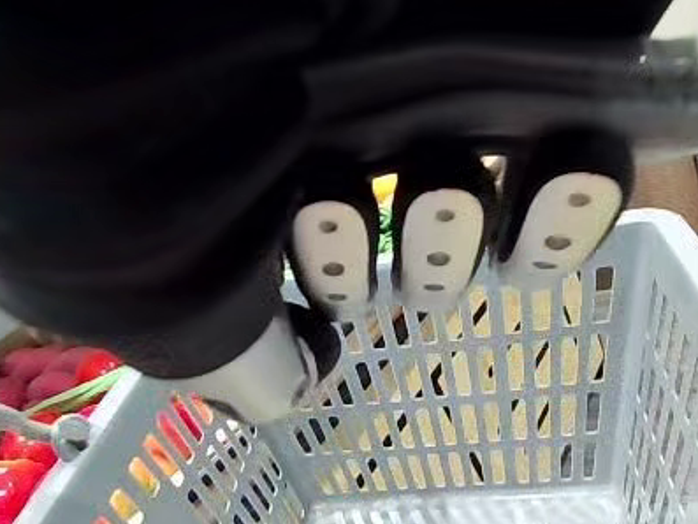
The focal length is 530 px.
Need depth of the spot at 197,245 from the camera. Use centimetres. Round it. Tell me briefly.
The spot at 197,245 sits 6 centimetres from the camera.
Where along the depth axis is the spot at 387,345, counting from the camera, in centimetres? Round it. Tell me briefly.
The spot at 387,345 sits 30 centimetres from the camera.
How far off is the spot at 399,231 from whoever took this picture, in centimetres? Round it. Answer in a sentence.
The estimated depth of the spot at 399,231 from the camera is 9 centimetres.
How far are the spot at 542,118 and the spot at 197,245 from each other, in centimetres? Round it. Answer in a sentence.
The vector from the spot at 542,118 to the spot at 197,245 has a length of 5 centimetres.
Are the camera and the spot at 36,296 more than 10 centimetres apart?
Nope.
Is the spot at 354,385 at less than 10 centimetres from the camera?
Nope.
